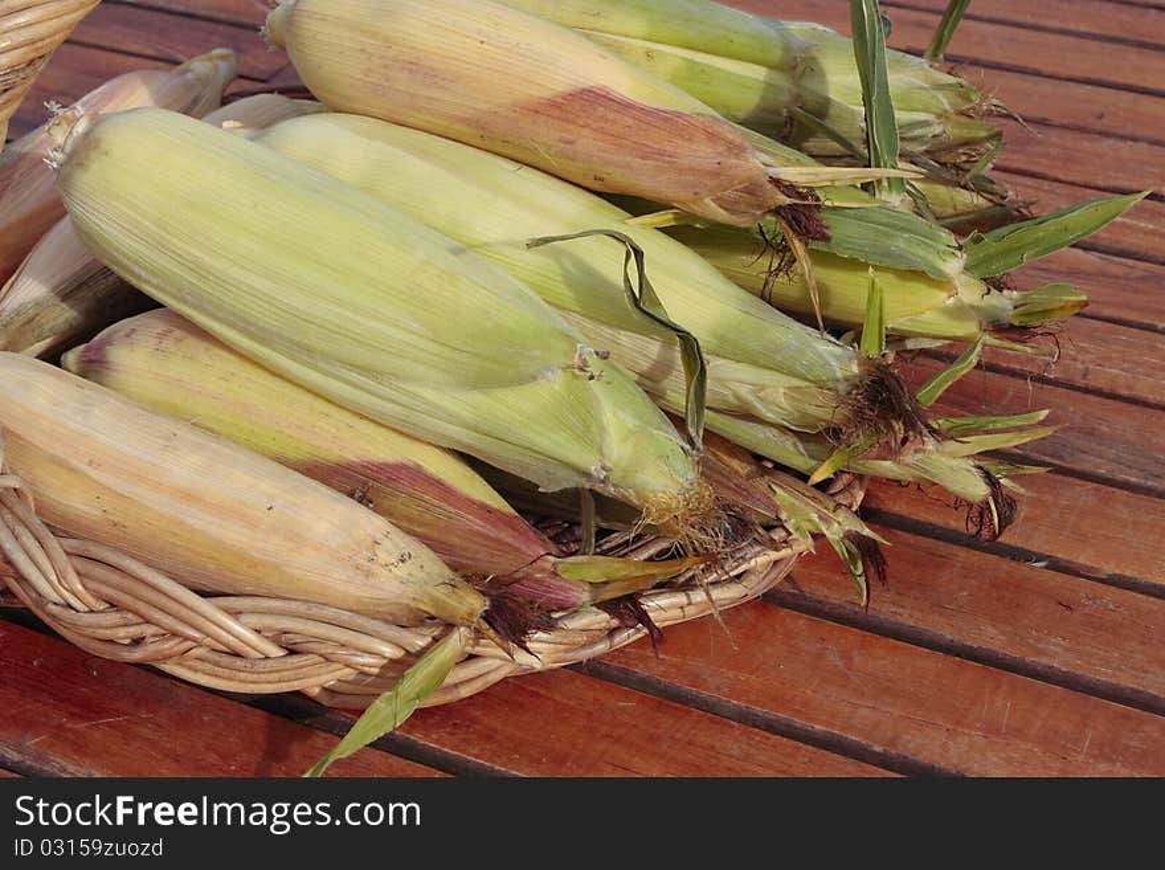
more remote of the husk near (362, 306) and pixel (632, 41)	Pixel (632, 41)
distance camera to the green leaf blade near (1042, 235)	73 centimetres
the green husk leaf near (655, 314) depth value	63 centimetres
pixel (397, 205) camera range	69 centimetres
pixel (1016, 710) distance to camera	68 centimetres
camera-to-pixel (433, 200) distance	69 centimetres
